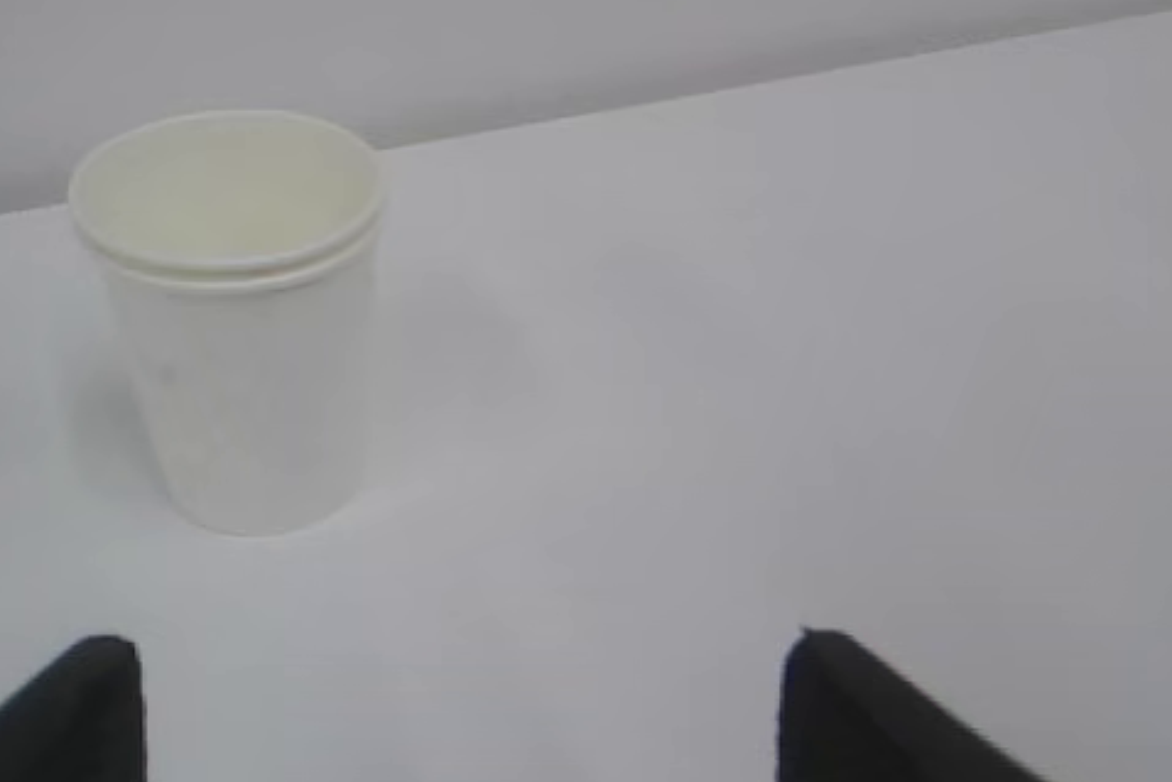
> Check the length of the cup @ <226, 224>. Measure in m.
About 0.103 m.
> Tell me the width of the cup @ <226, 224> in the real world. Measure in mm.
The cup @ <226, 224>: about 59 mm.
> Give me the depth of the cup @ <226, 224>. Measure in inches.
11.9 in.
